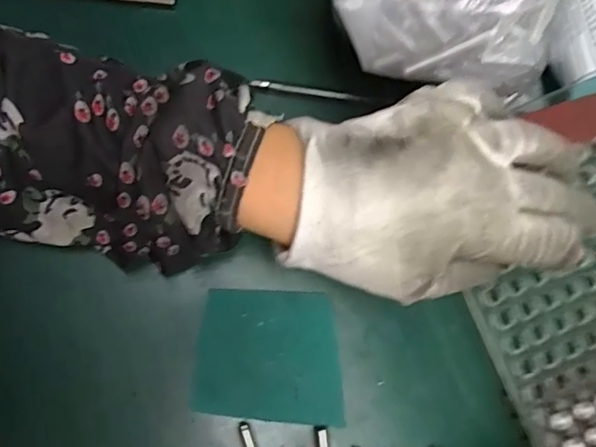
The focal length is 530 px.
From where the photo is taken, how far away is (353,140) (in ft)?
0.718

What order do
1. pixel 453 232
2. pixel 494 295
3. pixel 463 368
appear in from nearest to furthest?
pixel 453 232 < pixel 494 295 < pixel 463 368

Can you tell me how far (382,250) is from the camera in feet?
0.689

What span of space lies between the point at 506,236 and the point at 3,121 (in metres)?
0.209

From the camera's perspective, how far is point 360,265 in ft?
0.709

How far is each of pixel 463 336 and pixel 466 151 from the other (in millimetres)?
129

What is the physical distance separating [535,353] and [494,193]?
92 millimetres

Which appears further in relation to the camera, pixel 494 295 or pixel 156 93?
pixel 494 295

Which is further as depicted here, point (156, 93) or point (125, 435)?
point (125, 435)

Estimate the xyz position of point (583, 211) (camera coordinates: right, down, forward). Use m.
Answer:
(0.129, -0.006, 0.250)

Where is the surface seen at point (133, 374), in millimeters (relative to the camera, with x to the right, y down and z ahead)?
(-88, 80, 279)

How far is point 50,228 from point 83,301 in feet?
0.162

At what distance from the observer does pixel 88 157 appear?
0.686 feet

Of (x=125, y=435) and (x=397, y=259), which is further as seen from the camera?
(x=125, y=435)

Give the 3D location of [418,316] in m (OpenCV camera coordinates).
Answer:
(0.066, 0.051, 0.302)

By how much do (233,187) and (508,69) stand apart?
0.549 ft

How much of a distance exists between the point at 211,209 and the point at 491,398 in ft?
0.630

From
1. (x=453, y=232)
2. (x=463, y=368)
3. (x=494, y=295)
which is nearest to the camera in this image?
(x=453, y=232)

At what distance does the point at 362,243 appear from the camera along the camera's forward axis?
20.8 centimetres

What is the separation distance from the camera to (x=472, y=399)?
29.7cm

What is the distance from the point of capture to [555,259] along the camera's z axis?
0.237m

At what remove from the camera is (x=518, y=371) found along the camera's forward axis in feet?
0.856

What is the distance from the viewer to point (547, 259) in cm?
23.4
